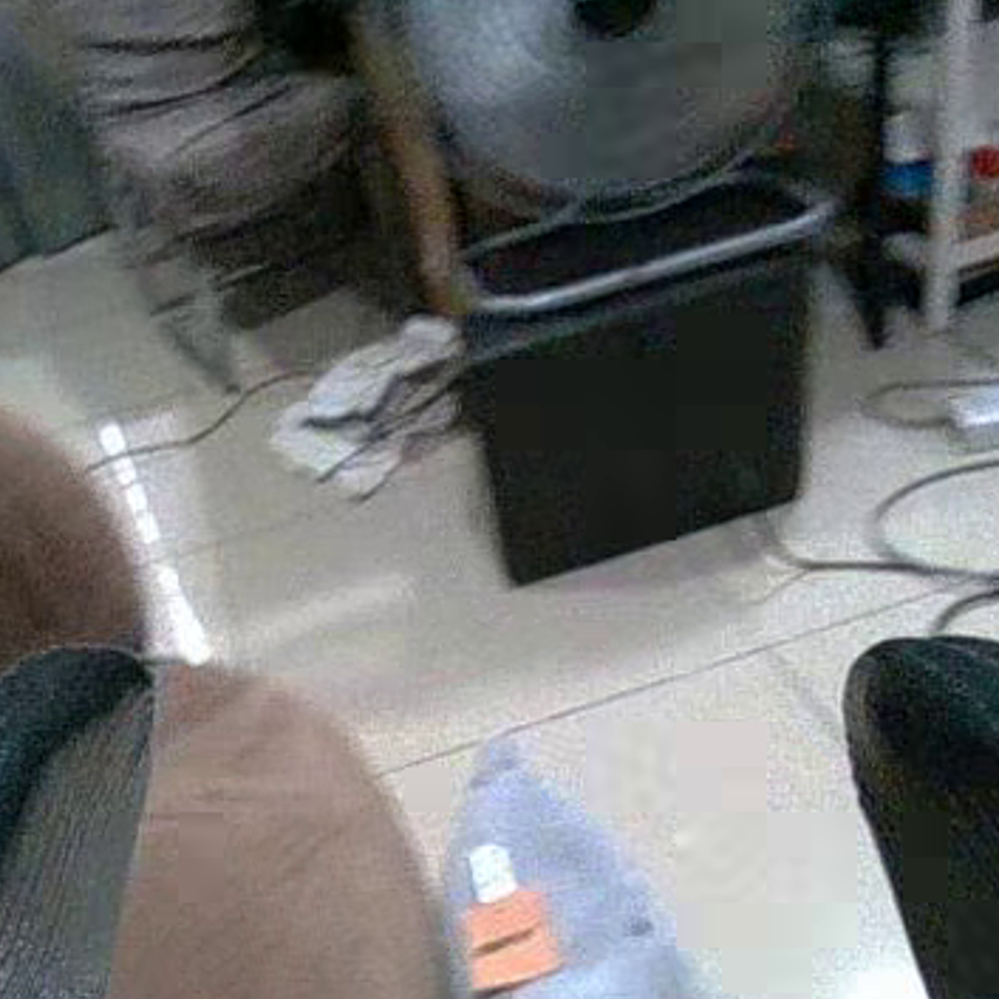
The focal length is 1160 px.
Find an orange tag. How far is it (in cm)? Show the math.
Position in the image: (513, 952)
Edges: (468, 951), (550, 929)
Size in pixels = √((550 - 468)² + (951 - 929)²) = 85 px
Actual size ≈ 4.1 cm
Distance from the camera = focal length · actual size / size in pixels = 1160 · 4.1 / 85 = 56.0 cm
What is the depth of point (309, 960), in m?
0.570
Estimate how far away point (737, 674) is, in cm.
116.0
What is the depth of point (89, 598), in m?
0.751
